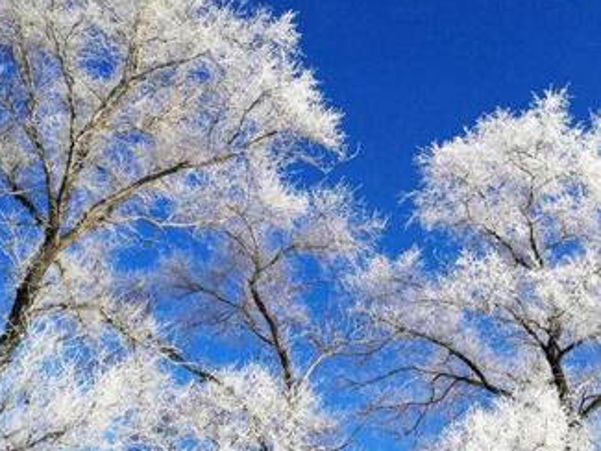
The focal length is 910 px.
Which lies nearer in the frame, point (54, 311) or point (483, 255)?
point (54, 311)

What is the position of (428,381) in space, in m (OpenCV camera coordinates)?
(2.21, 2.71, 15.69)

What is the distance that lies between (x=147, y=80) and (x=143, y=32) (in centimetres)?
79

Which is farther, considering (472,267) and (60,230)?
(472,267)

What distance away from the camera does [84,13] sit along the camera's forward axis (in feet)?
38.0

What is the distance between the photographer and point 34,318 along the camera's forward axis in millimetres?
9842

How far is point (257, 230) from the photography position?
15.3m

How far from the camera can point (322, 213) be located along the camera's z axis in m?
15.6

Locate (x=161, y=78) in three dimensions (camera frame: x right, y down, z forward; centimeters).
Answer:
(-185, -197, 1253)

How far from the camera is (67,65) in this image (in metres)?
11.5

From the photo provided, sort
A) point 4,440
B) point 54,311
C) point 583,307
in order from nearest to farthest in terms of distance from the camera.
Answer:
point 4,440, point 54,311, point 583,307

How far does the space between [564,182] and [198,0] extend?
21.3 feet

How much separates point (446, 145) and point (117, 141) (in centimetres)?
556

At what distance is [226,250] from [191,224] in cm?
357

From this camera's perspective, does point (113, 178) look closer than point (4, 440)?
No

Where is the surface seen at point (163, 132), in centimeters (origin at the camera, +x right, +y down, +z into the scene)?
(-185, -127, 1272)

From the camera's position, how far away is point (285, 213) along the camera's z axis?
14961mm

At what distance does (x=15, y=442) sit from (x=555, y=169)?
32.2ft

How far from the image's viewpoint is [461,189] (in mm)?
14937

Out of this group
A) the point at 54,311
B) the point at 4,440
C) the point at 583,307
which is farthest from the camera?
the point at 583,307

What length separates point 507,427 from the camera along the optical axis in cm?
1203

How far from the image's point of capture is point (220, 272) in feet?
53.4

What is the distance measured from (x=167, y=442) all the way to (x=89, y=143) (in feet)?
13.7
